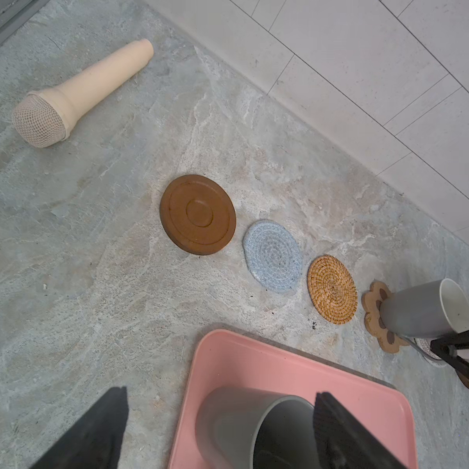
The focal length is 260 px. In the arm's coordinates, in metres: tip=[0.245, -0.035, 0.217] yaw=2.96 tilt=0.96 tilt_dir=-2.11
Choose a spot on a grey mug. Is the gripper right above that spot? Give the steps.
Grey mug: pixel (422, 311)
Going straight down, the gripper lands at: (130, 376)
Offset right in the image ≈ 0.405 m
Offset up in the image ≈ 0.080 m
Image right, in the arm's axes = (cos(yaw), sin(yaw)) = (cos(2.96), sin(2.96)) = (-0.984, 0.181)
Image up, in the arm's axes = (-sin(yaw), cos(yaw)) = (-0.181, -0.984)
Move = offset right × image right + offset up × image up = 0.405 × (-0.984, 0.181) + 0.080 × (-0.181, -0.984) = (-0.413, -0.005) m
New position = tip + move = (0.245, -0.035) + (-0.413, -0.005) = (-0.168, -0.040) m
Length of the move = √((-0.413)² + (-0.005)²) = 0.413 m
Lined up (within 0.02 m)? 0.413 ≥ 0.02, so no
